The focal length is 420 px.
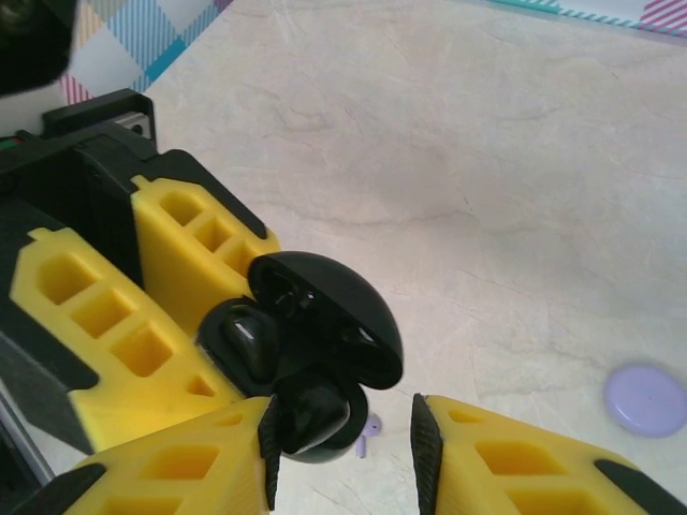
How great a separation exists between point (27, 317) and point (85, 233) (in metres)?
0.052

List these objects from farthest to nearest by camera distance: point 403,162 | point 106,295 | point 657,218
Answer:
point 403,162 > point 657,218 > point 106,295

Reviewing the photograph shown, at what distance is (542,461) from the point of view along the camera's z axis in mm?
64

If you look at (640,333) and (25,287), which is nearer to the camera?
(25,287)

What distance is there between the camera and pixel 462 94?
47.2cm

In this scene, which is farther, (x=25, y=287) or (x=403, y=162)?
(x=403, y=162)

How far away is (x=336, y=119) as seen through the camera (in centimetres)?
50.7

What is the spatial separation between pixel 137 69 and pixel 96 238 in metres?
0.672

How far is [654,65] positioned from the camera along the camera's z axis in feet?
1.387

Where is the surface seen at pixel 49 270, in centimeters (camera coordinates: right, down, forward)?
(-6.3, 0.3, 9.2)

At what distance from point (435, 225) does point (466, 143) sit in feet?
0.338

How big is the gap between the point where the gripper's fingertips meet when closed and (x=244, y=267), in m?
0.053

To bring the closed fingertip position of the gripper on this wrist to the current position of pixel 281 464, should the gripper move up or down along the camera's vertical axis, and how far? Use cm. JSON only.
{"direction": "down", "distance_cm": 13.8}

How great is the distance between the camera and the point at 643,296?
1.099ft

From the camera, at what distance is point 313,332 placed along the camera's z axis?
0.355ft

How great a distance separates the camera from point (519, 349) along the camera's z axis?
343 mm

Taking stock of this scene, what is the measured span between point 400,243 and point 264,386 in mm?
330

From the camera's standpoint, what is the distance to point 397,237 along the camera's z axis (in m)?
0.416

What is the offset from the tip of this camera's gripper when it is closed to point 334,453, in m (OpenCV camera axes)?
(-0.003, 0.013, 0.011)

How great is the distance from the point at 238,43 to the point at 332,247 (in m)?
0.393

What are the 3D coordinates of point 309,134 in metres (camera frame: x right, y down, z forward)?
(-0.035, -0.150, 0.508)

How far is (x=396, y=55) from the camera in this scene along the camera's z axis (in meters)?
0.528

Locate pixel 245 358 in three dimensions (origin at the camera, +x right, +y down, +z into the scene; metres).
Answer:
(-0.022, 0.023, 0.098)

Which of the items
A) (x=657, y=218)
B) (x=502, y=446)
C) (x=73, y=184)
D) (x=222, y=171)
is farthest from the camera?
(x=222, y=171)

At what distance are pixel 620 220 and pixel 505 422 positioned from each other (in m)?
0.368

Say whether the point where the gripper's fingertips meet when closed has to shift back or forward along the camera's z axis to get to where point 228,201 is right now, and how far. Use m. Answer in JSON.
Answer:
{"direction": "forward", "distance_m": 0.034}

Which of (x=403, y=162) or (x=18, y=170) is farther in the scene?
(x=403, y=162)
